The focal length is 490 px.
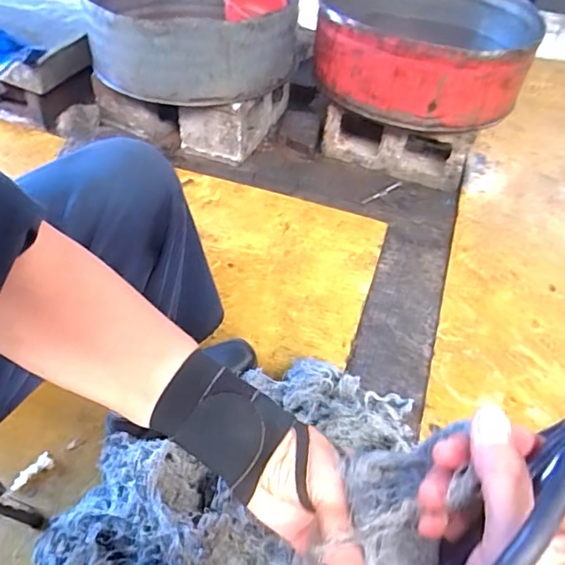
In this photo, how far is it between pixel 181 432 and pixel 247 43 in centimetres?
99.2

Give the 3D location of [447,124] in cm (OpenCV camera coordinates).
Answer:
(38.4, -36.9, 110.4)

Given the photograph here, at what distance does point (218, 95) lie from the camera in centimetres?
116.3

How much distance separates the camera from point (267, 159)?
1327 millimetres

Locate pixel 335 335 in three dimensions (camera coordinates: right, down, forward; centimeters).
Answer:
(10.3, 10.0, 94.4)

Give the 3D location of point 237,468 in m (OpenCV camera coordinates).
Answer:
(-0.028, 0.117, 0.319)

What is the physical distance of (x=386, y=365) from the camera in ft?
2.993

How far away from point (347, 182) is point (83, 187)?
89.6cm

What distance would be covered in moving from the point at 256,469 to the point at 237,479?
1.8 centimetres

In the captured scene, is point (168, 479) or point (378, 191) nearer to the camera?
point (168, 479)

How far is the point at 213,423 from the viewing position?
315 mm

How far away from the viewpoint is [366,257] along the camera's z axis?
1.095m

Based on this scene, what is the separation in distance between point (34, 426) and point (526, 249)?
3.473ft

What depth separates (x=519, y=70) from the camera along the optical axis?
102.5cm

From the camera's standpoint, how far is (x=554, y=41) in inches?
76.88

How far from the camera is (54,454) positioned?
2.545 feet

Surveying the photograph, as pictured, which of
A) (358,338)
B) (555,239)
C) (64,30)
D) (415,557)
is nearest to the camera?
(415,557)

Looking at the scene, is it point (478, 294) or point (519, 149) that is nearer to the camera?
point (478, 294)

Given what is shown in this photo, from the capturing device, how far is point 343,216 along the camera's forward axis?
1.180 meters

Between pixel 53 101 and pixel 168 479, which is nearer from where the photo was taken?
pixel 168 479

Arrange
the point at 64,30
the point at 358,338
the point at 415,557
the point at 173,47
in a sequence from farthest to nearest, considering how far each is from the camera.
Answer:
the point at 64,30 > the point at 173,47 > the point at 358,338 > the point at 415,557

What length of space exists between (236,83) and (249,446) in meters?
1.013

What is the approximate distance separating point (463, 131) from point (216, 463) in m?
1.036
